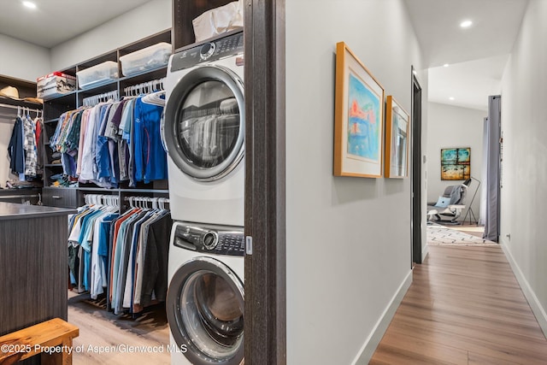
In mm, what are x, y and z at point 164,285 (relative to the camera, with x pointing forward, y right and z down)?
(2377, -801, 754)

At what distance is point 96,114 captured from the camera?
2.77 m

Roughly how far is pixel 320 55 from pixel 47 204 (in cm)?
358

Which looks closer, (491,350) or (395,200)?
(491,350)

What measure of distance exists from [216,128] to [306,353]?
1.07m

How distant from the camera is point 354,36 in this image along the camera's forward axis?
5.49 feet

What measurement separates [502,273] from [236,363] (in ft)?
11.9

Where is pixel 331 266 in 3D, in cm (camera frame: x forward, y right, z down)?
(139, 25, 36)

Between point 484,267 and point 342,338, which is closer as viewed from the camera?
point 342,338

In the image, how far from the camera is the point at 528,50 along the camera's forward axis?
2.97 m

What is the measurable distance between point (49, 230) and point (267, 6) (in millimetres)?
1491

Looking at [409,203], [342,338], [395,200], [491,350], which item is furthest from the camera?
[409,203]

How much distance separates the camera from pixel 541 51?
97.0 inches

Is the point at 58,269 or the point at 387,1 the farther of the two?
the point at 387,1

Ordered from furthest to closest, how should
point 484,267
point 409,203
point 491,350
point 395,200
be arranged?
point 484,267
point 409,203
point 395,200
point 491,350

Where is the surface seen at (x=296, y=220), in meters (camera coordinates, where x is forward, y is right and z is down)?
(1.12, 0.08, 0.13)

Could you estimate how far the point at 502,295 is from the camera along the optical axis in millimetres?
3039

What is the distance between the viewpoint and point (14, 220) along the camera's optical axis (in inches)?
58.5

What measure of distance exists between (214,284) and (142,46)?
89.6 inches

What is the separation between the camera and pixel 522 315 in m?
2.58

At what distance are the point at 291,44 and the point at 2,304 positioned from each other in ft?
5.47

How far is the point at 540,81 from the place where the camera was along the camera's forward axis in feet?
8.13

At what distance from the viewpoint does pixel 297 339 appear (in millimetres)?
1145
